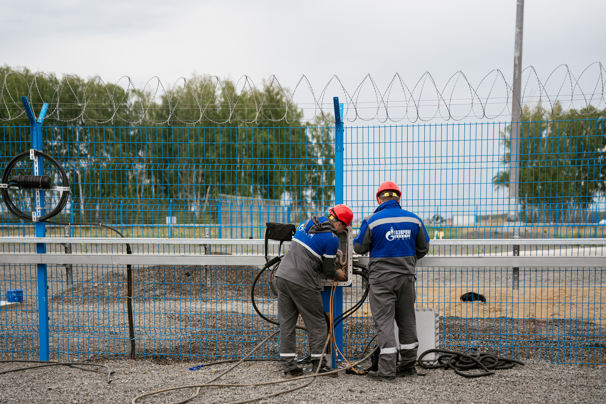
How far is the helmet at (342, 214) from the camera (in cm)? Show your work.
Edges: (329, 209), (352, 220)
Actual size: about 22.8 cm
Size in pixels = sqrt((352 - 329)^2 + (220 - 209)^2) = 25 px
Focal length: about 1040 px
Distance = focal length * actual size / size in pixels = 1040 * 22.8 / 25 = 948.5 cm
